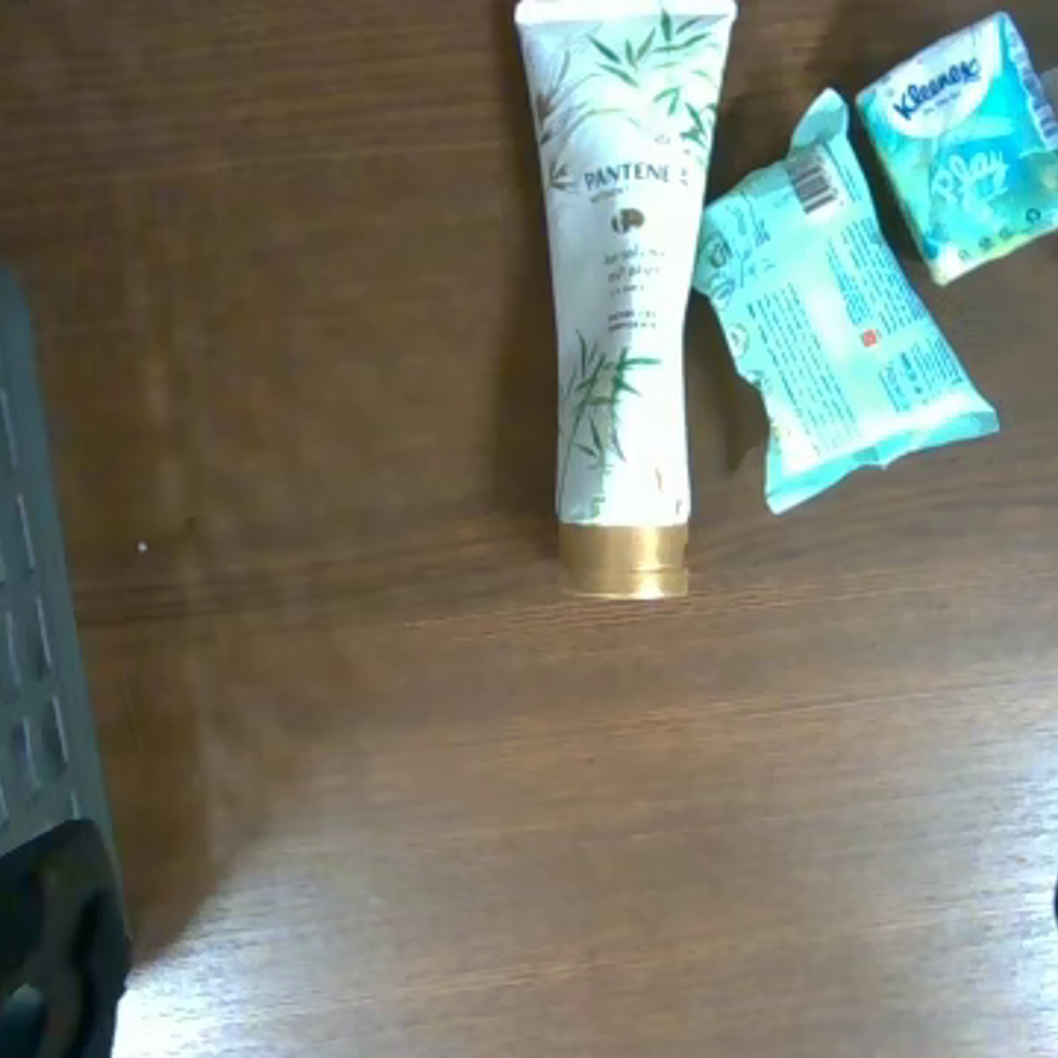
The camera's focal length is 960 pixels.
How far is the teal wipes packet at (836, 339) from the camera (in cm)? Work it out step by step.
Actual size ≈ 11.2 cm
Endpoints: (771, 165), (884, 465)
Size in the image = √((884 − 771)² + (465 − 165)²) = 321 px
Depth = focal length × actual size / size in the image = 960 × 11.2 / 321 = 33.5 cm
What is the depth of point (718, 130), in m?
0.354
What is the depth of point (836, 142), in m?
0.325
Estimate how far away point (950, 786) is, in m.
0.394
